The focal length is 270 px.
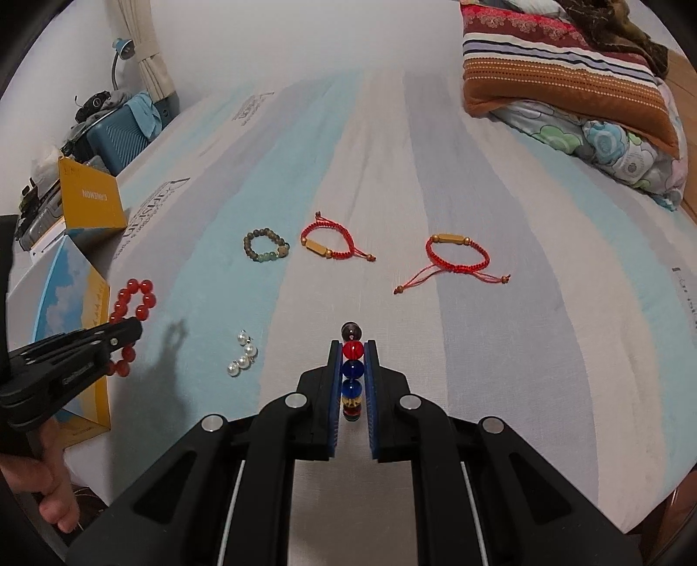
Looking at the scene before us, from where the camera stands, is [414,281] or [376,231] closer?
[414,281]

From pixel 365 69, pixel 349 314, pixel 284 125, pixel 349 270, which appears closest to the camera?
pixel 349 314

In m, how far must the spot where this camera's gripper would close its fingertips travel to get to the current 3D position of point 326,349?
0.093

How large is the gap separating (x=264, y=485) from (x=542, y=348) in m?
0.246

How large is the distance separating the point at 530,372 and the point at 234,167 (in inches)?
22.84

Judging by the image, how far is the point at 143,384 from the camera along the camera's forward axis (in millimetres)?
198

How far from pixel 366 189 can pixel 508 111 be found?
56.4cm

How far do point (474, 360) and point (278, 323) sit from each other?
6.86 inches

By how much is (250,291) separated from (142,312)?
115mm

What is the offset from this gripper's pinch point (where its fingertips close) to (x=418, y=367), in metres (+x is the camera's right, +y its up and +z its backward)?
(0.049, -0.030, -0.072)

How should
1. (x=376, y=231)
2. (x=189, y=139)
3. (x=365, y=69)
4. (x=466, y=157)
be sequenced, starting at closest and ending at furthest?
(x=376, y=231), (x=466, y=157), (x=189, y=139), (x=365, y=69)

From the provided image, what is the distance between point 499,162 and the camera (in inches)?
16.71

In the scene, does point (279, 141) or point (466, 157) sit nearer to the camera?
point (466, 157)

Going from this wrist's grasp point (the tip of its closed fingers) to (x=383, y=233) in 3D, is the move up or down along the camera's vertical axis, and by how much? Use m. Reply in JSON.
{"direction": "up", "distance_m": 0.093}

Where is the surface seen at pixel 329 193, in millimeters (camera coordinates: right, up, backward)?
(-37, 126, -365)

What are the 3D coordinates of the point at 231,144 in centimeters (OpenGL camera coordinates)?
(-32.2, 36.0, -57.5)

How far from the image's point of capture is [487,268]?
25.6 centimetres

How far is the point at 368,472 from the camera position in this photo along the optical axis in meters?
0.156

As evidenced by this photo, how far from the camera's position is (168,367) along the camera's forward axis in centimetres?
21.0

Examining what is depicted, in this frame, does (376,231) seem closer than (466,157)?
Yes

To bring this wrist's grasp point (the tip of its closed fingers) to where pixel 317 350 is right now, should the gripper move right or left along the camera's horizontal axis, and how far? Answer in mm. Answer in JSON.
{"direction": "left", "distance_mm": 33}

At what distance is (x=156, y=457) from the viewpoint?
154 mm

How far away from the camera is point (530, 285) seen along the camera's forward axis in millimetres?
239

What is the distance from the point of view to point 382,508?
13.8cm

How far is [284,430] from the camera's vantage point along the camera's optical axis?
0.201 feet

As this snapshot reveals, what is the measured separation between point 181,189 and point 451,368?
0.572 m

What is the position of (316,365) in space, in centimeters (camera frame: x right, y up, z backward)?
(-3.2, -6.6, -20.9)
